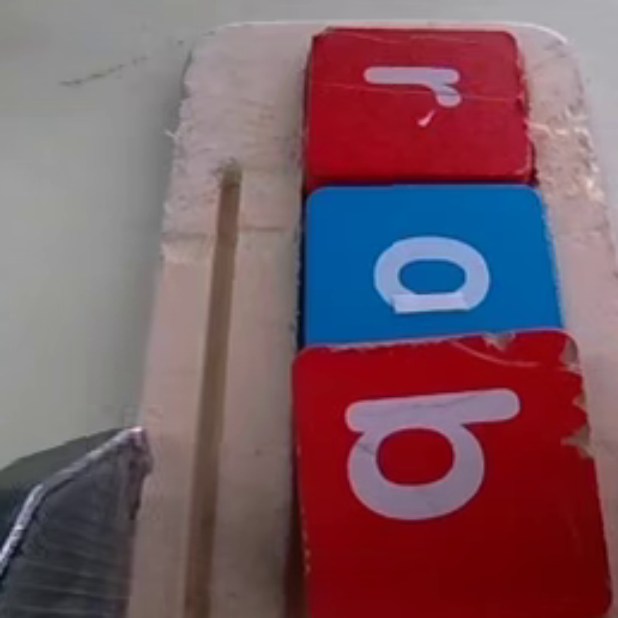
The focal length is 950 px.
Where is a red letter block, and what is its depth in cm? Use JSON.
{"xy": [449, 499], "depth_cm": 9.9}
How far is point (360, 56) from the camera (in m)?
0.141
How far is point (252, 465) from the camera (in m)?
0.109
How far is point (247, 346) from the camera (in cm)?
11.9
